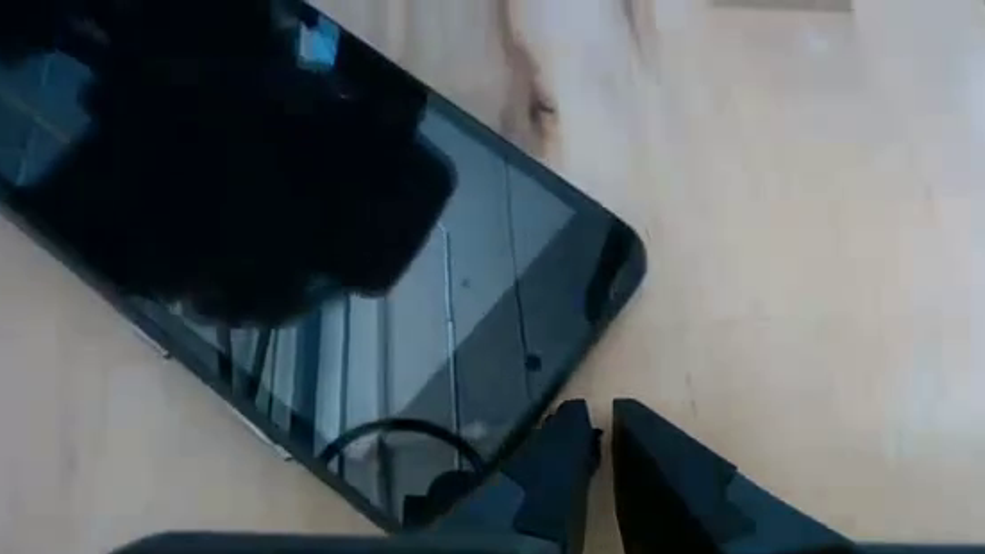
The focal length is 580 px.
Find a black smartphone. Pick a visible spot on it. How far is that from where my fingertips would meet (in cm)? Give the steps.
Where the fingertips would meet: pixel (600, 430), depth ≈ 11.0 cm
Black smartphone: pixel (340, 251), depth ≈ 12.1 cm
Ahead = object depth − fingertip depth = 12.1 − 11.0 = 1.1 cm
Right of the fingertips ≈ -5.3 cm
Down from the fingertips ≈ -3.5 cm
Total distance = √(ahead² + right² + down²) = √(1.1² + (-5.3)² + (-3.5)²) = 6.4 cm
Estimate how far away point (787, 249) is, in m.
0.138
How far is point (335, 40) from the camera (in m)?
0.138
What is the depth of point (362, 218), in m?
0.124
